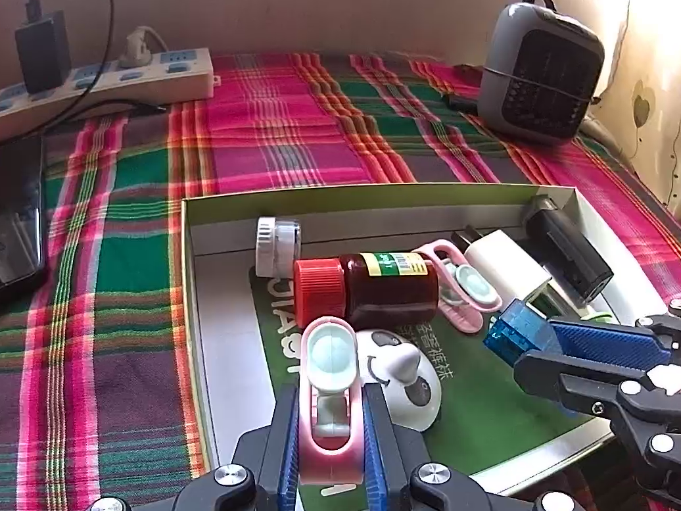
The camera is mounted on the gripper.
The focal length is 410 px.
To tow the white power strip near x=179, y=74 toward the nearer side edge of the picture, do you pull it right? No.
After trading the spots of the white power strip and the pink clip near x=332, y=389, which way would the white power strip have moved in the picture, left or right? Right.
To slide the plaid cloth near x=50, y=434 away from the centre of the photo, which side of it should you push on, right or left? Right.
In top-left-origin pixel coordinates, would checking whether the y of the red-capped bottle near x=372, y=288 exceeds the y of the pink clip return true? No.
